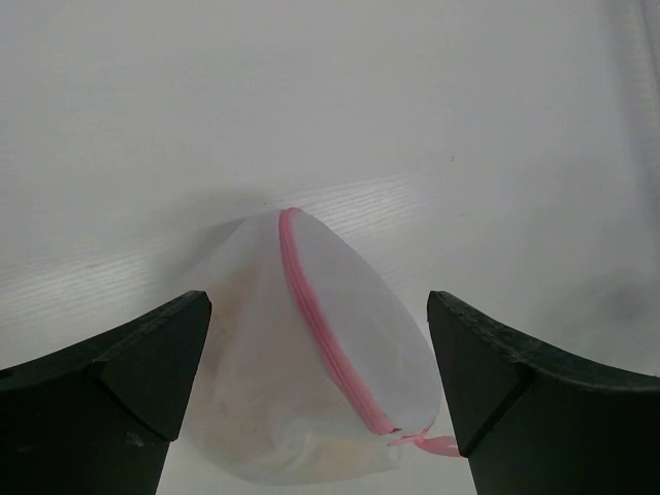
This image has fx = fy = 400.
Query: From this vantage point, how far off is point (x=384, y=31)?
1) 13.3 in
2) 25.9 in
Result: 1) 13.3 in
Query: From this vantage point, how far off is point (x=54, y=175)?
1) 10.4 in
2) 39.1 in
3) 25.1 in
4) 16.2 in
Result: 1) 10.4 in
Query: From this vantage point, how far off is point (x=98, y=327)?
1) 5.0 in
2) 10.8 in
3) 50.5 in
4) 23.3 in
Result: 2) 10.8 in
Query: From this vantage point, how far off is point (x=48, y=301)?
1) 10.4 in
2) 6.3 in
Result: 1) 10.4 in
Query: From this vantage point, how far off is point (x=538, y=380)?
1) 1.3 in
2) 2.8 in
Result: 2) 2.8 in
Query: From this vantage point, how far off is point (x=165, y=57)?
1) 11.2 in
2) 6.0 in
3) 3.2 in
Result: 1) 11.2 in
